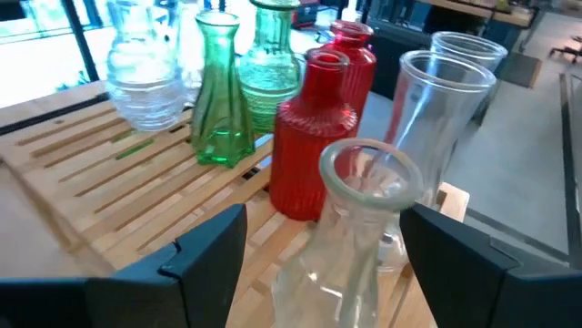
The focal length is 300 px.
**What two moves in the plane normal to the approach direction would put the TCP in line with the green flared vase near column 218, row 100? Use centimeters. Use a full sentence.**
To aim the arm at the green flared vase near column 218, row 100, jog it 7.8 cm left and 1.8 cm up.

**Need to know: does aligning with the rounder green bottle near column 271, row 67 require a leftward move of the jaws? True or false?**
True

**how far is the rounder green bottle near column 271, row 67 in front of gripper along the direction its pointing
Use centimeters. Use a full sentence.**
Along the tool axis, the rounder green bottle near column 271, row 67 sits beyond the tool tip by 20.5 cm.

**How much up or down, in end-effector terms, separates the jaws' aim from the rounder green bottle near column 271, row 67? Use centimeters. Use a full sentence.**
In the tool frame, the up-or-down offset from the tool line to the rounder green bottle near column 271, row 67 is 4.3 cm up.

